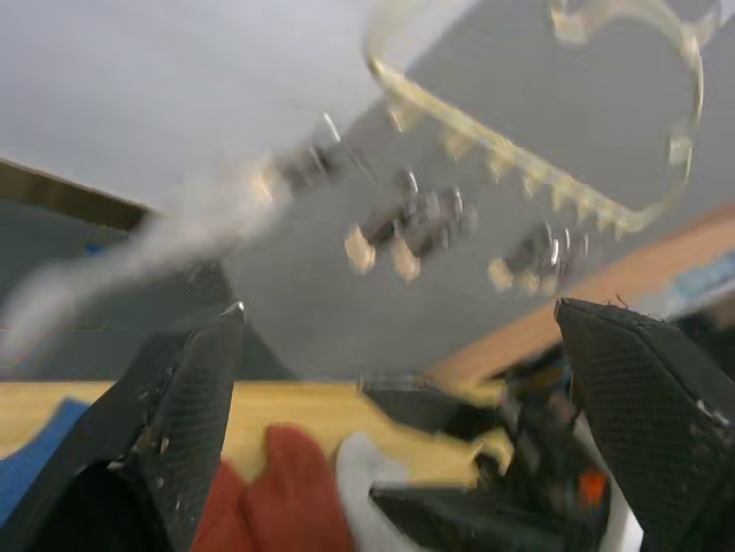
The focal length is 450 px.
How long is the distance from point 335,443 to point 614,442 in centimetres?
31.3

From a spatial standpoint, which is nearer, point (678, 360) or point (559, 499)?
point (678, 360)

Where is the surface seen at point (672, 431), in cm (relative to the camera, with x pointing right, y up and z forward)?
(4.6, -2.4, 6.7)

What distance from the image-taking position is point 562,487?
5.98 inches

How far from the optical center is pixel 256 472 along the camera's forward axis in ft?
1.009

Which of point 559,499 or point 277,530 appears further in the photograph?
point 277,530

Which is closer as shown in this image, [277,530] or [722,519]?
[722,519]

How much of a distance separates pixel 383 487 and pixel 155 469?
0.378ft

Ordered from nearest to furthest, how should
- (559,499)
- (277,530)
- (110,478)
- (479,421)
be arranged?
(110,478) < (559,499) < (479,421) < (277,530)

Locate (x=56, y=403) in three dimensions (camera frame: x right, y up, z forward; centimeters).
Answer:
(-17.2, -7.5, 25.1)

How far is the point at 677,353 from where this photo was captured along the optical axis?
0.071m

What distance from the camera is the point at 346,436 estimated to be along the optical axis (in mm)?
379

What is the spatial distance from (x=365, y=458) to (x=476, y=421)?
197 millimetres

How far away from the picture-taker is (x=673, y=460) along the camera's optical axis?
0.067 m

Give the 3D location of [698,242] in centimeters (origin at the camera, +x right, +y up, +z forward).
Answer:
(35.3, 3.0, 46.8)

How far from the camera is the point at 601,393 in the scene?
8.8 cm

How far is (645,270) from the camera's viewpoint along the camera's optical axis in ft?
1.642

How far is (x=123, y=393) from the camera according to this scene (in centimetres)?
6.5

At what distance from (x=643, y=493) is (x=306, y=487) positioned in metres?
0.288

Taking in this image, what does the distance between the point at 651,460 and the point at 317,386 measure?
0.334 m

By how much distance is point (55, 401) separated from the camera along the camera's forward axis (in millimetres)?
250

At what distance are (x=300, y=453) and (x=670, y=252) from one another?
17.29 inches

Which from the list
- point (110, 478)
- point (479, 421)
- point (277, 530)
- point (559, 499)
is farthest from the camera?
point (277, 530)
